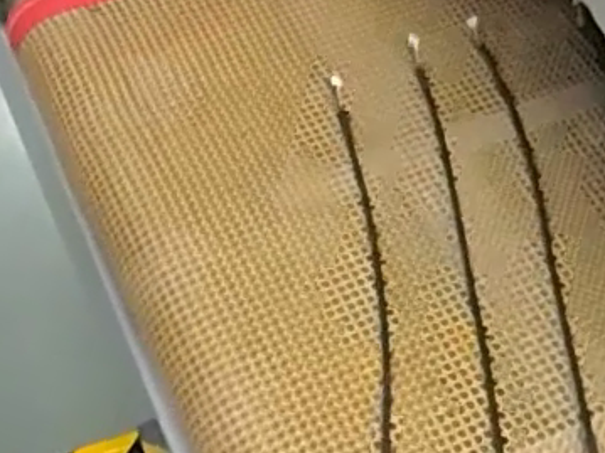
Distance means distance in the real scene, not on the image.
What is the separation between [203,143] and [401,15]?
0.149 m

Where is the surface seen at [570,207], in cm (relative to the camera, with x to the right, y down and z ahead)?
(13.7, -1.0, 51.3)

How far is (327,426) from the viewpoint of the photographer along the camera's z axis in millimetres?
427

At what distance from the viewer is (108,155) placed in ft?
1.649

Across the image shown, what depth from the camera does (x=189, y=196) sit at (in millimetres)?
493

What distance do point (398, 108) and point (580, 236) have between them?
4.55 inches

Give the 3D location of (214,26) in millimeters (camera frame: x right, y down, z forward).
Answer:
(-51, -116, 549)

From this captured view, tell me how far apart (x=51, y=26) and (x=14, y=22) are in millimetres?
35

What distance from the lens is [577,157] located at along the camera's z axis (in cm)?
52.9

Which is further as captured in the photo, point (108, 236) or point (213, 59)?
point (213, 59)

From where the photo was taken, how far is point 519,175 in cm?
52.1

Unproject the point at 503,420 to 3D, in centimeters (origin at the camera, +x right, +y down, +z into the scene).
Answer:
(8.9, 8.7, 44.4)

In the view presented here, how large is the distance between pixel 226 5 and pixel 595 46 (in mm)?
217

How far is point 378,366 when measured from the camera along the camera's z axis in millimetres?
444

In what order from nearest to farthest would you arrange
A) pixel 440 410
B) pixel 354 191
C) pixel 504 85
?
pixel 440 410 → pixel 354 191 → pixel 504 85

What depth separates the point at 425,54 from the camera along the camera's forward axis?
22.03 inches

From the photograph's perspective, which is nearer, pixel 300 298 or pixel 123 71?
pixel 300 298

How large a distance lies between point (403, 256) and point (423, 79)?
11.7 centimetres

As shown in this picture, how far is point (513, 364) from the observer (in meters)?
0.459

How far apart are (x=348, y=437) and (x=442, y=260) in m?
0.108

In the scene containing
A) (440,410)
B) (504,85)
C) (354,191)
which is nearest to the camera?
(440,410)

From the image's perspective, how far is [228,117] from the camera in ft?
1.707
